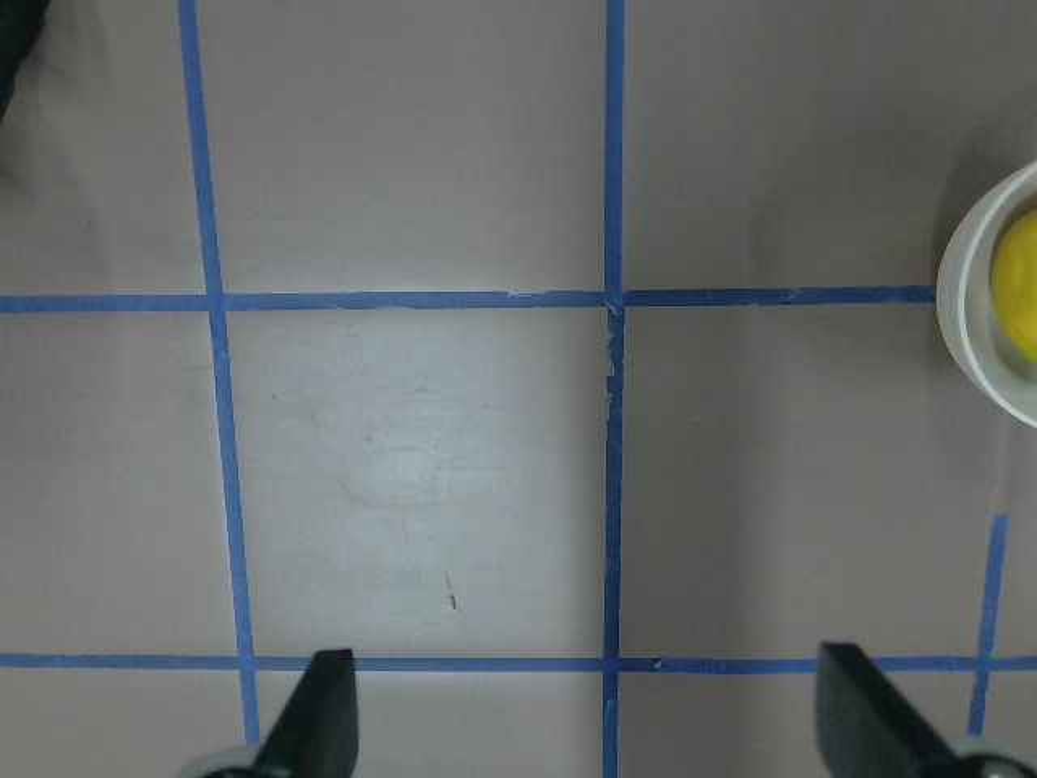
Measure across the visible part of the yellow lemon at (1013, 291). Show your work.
True span ≈ 6.5 cm
Edge pixels: (1013, 224), (1013, 342)
Apparent span = 342 − 224 = 118 px
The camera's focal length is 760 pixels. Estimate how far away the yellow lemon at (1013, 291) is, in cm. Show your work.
Depth = focal length × true span / apparent span = 760 × 6.5 / 118 = 41.9 cm
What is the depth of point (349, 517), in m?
0.477
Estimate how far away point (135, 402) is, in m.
0.464
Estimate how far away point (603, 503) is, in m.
0.472
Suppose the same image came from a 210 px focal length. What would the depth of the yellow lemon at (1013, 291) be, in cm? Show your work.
Depth = focal length × true span / apparent span = 210 × 6.5 / 118 = 11.6 cm
